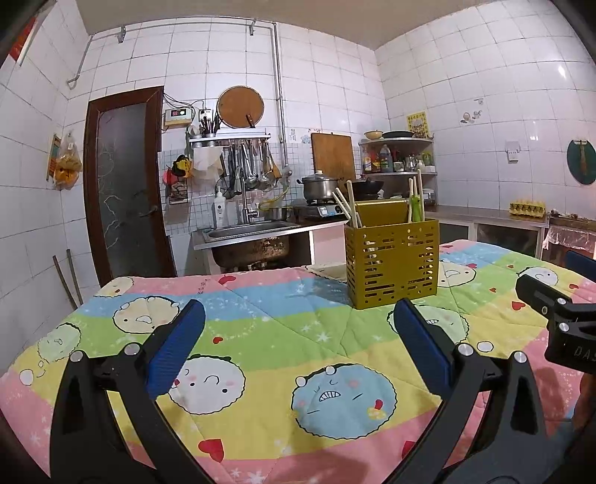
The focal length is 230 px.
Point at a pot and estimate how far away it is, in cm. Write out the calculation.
Location: (319, 187)
Edge pixels: (303, 185), (338, 185)
Span in pixels = 338 - 303 = 35 px
Actual span: about 22.9 cm
Depth = focal length * actual span / span in pixels = 230 * 22.9 / 35 = 150.5 cm
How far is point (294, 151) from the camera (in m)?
1.755
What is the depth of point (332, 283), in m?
0.436
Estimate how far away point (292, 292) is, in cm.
41.2
